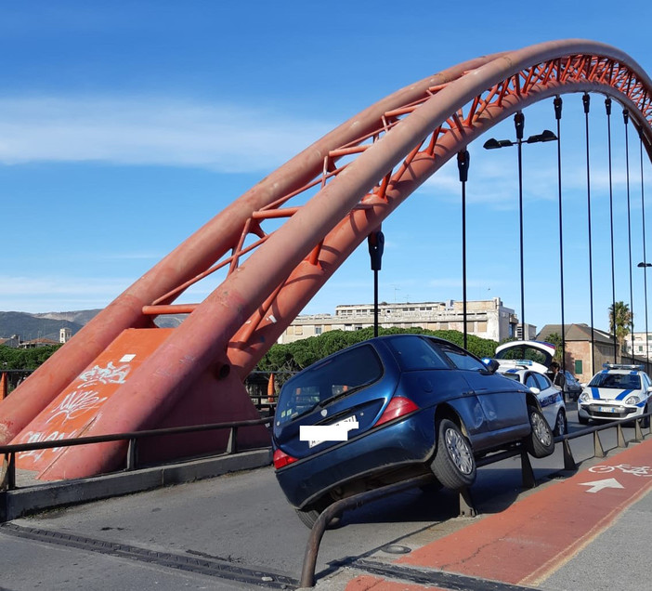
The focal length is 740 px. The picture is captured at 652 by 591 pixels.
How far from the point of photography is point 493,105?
846 inches

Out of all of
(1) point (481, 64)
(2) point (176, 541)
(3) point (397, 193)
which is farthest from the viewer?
(1) point (481, 64)

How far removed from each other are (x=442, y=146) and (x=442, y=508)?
43.4ft

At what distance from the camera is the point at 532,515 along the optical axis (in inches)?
276

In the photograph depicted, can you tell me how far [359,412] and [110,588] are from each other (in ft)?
7.48

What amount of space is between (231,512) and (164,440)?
286cm

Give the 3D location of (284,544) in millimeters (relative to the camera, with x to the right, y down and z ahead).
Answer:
(-349, 2096, 6273)

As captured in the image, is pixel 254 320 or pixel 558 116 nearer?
pixel 254 320

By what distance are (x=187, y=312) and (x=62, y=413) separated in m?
2.79

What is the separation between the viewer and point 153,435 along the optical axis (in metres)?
9.42

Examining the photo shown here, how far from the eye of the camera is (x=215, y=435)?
438 inches

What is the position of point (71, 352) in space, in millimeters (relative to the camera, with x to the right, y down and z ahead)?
(-4145, 932, 12133)

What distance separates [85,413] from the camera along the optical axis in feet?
34.5

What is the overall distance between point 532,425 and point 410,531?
2.71 meters

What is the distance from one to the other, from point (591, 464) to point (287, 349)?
59.1 m

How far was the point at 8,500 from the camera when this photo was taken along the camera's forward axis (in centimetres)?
736

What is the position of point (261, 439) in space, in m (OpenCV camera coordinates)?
(-1.01, 2.25, 11.65)

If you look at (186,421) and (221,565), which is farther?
(186,421)

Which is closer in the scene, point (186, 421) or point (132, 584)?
point (132, 584)

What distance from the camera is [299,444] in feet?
20.7

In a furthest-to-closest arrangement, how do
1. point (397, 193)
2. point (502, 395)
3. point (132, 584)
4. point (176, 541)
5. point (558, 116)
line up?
point (558, 116), point (397, 193), point (502, 395), point (176, 541), point (132, 584)

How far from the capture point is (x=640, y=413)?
18344 millimetres

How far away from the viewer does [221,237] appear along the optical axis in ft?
47.4
